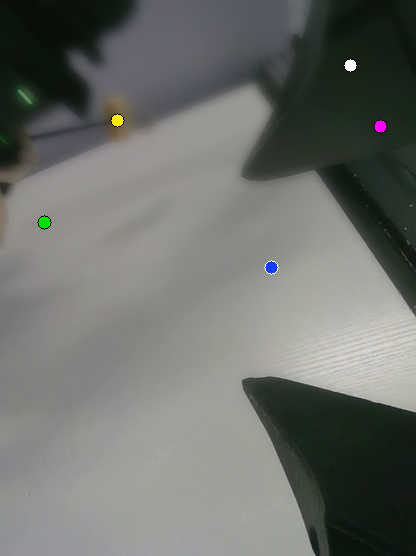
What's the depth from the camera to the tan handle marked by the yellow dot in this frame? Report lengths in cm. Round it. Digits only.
44
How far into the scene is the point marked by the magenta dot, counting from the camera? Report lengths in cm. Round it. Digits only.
10
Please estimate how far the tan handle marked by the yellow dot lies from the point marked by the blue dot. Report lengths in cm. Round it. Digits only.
28
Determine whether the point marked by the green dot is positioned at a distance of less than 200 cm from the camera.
yes
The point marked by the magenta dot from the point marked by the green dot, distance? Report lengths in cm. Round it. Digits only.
67
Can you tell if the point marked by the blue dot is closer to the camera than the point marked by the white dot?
no
